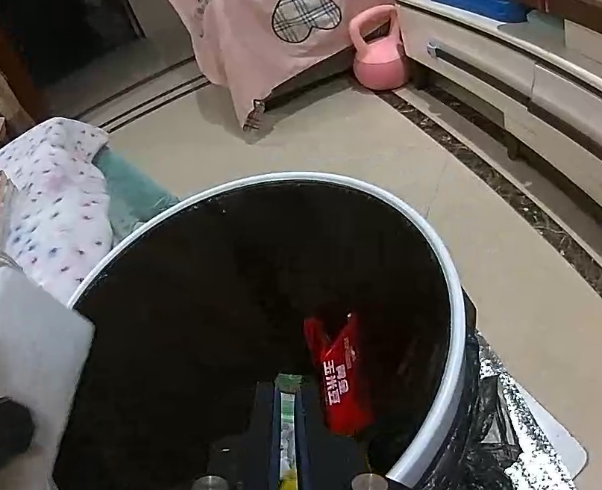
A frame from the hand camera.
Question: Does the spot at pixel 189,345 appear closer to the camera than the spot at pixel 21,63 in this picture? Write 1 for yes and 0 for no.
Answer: 1

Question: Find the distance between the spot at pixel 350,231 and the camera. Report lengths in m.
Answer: 0.237 m

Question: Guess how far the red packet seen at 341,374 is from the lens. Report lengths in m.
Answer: 0.273 m

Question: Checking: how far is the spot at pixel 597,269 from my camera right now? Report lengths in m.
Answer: 0.705 m

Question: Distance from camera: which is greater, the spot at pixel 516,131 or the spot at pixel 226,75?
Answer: the spot at pixel 226,75

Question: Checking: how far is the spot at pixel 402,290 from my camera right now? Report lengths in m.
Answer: 0.222 m

